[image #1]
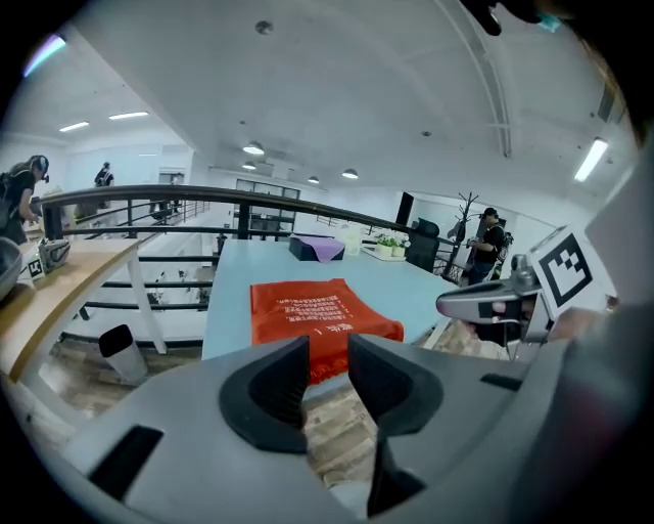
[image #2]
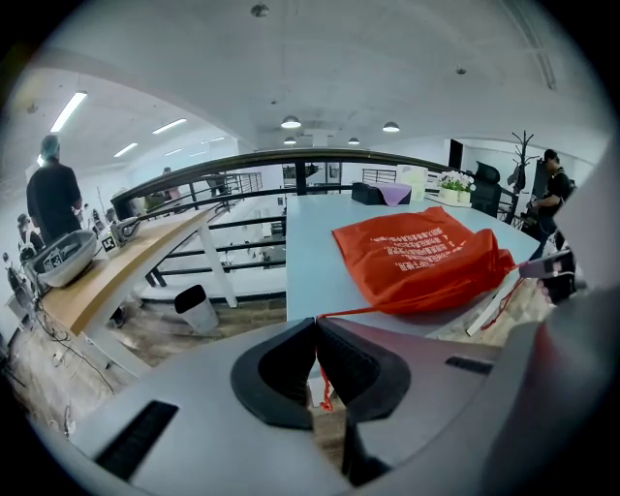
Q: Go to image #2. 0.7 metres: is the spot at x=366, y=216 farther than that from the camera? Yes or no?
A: No.
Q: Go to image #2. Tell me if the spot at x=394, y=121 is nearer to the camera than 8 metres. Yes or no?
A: Yes.
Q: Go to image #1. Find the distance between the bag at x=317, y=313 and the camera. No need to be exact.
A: 0.3 metres.
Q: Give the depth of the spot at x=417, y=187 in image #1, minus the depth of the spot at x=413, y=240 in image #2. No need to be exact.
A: 3.5 metres.
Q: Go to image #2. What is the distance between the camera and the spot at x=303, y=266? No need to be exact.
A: 0.2 metres.
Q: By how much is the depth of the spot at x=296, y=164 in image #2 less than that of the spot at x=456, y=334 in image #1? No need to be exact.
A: 0.7 metres.
